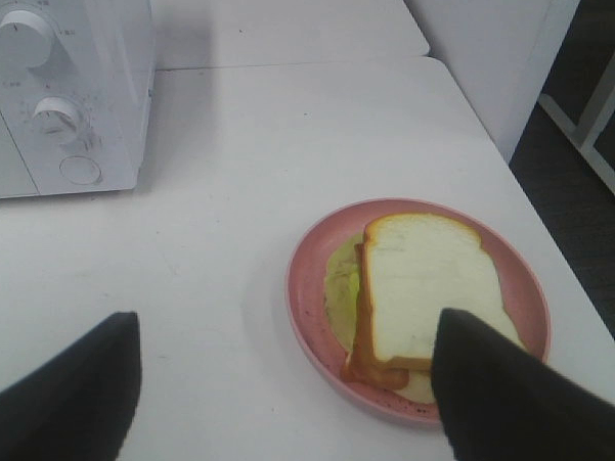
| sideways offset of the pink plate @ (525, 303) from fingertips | Right 20 centimetres. |
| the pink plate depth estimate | 42 centimetres. |
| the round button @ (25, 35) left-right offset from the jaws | Left 18 centimetres. |
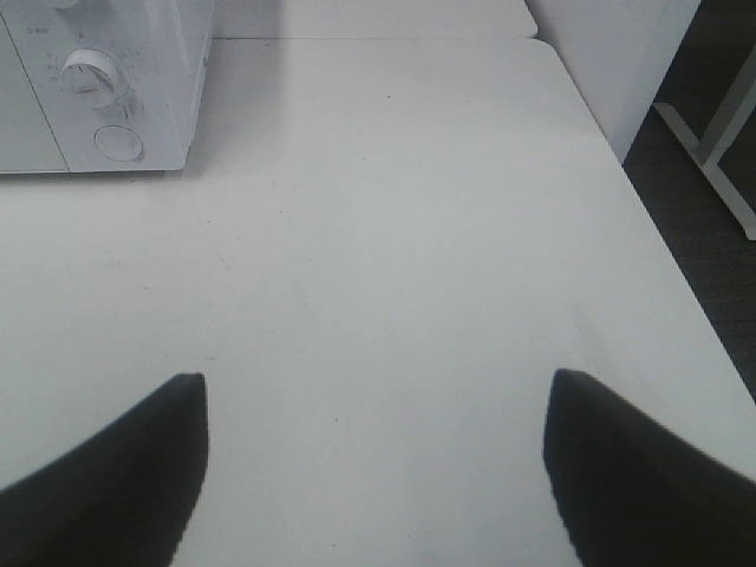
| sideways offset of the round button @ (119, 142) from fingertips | Left 20 centimetres. |
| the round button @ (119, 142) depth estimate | 47 centimetres. |
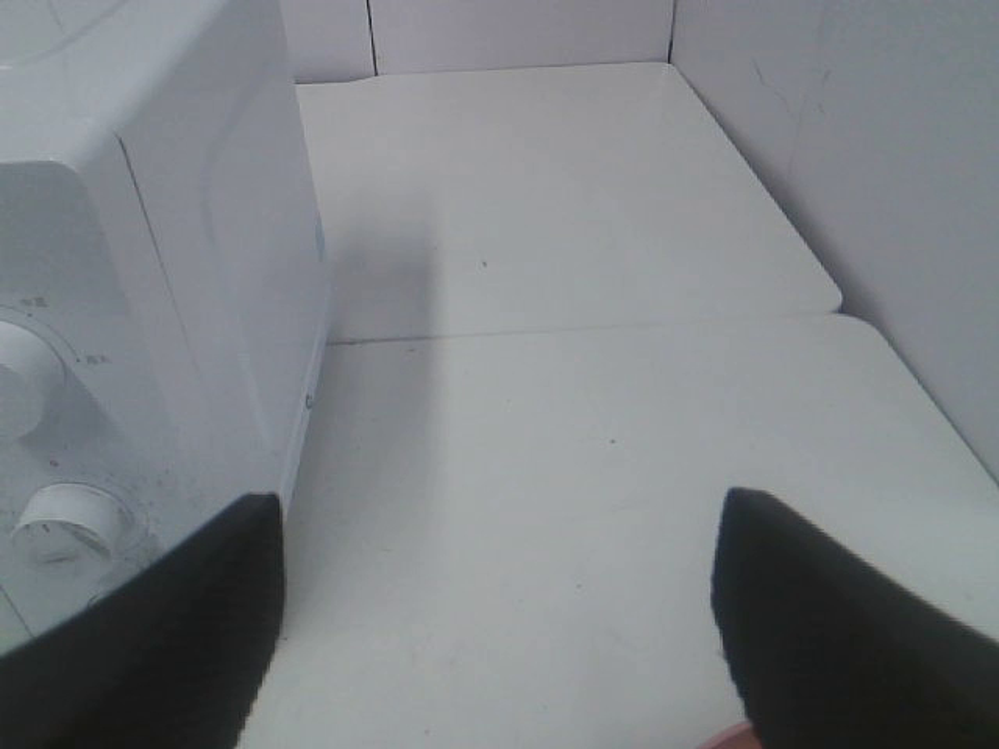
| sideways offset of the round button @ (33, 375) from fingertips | Left 14 centimetres. |
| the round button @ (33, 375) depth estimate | 25 centimetres. |
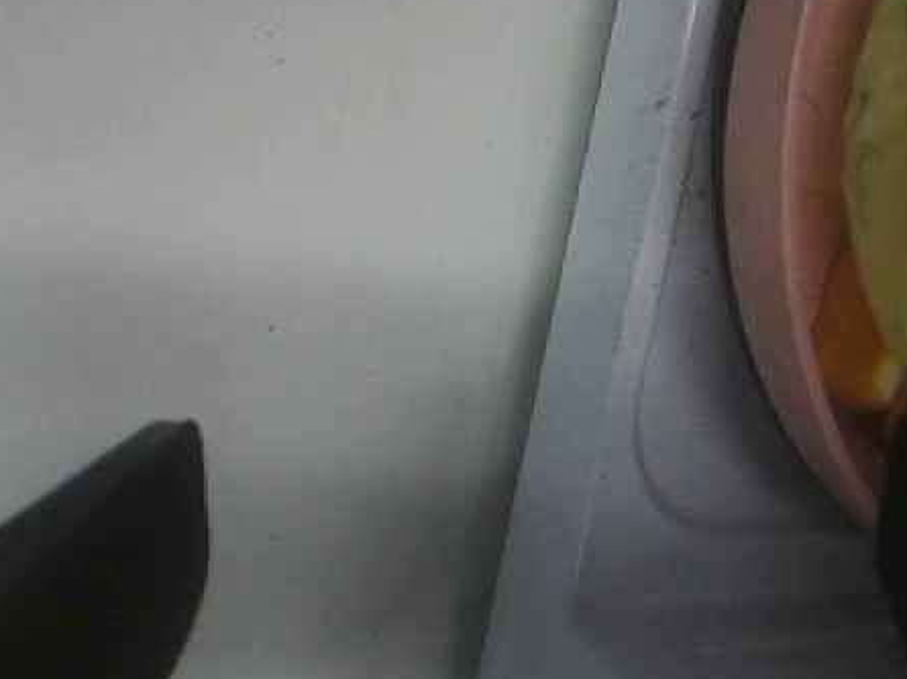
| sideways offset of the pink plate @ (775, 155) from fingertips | Right 4 centimetres. |
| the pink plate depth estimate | 18 centimetres. |
